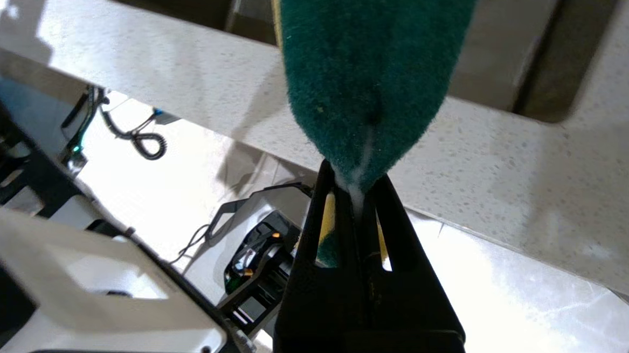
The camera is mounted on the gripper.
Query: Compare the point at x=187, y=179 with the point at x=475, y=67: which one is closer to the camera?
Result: the point at x=475, y=67
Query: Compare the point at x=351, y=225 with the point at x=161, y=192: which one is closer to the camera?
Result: the point at x=351, y=225
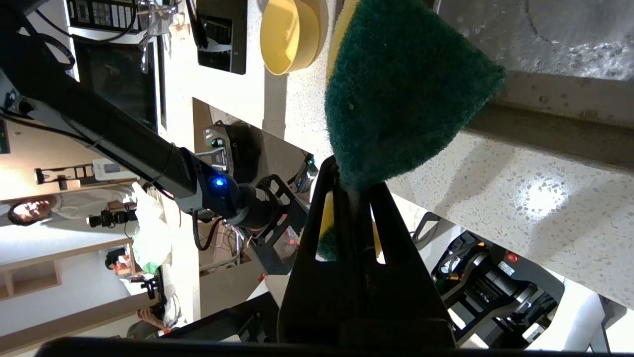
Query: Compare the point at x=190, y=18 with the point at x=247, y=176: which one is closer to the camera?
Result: the point at x=190, y=18
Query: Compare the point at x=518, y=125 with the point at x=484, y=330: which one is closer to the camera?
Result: the point at x=518, y=125
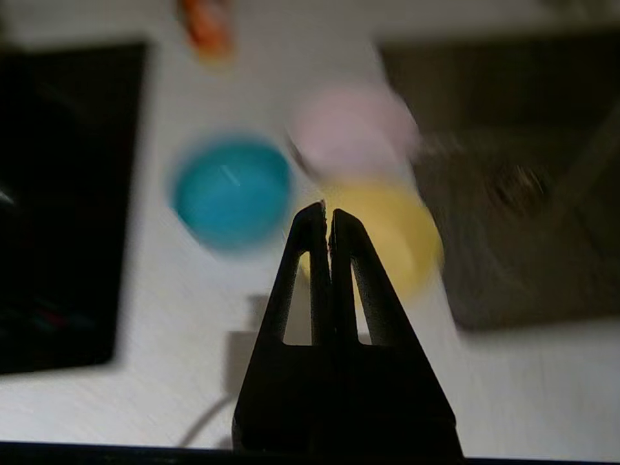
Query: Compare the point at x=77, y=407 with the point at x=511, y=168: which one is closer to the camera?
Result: the point at x=77, y=407
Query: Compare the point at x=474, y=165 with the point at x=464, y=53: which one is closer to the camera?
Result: the point at x=474, y=165
